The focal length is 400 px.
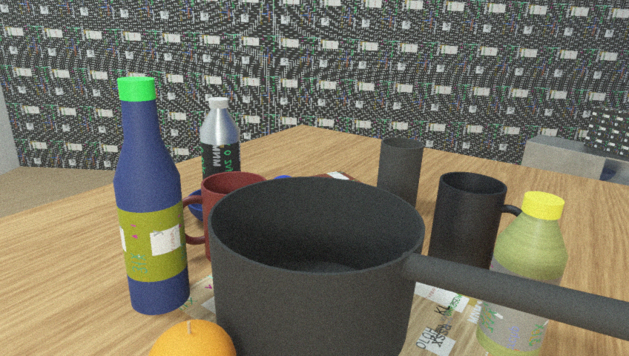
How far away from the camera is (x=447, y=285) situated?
29.1 cm

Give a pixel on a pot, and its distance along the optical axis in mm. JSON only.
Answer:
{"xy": [352, 300], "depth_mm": 299}

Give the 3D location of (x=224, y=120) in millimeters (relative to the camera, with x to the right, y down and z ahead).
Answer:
(-143, -91, 636)

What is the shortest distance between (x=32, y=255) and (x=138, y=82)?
0.312 meters

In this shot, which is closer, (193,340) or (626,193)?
(193,340)

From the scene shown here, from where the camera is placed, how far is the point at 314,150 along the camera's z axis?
0.971 m

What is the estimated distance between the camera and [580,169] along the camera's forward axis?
1854 mm

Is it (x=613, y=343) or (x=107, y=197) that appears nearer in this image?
(x=613, y=343)

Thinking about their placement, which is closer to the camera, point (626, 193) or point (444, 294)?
point (444, 294)

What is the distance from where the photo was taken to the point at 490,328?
371mm

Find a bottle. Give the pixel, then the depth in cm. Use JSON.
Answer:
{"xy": [528, 259], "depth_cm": 33.2}

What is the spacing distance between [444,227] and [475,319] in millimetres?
108

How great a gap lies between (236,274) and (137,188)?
127 mm

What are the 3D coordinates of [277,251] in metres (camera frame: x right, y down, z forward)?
(-0.046, 0.089, 0.489)

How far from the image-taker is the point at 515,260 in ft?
1.112

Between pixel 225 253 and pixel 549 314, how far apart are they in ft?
0.741

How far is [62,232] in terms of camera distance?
21.88 inches

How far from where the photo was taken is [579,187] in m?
0.802

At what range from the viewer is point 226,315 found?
343 mm
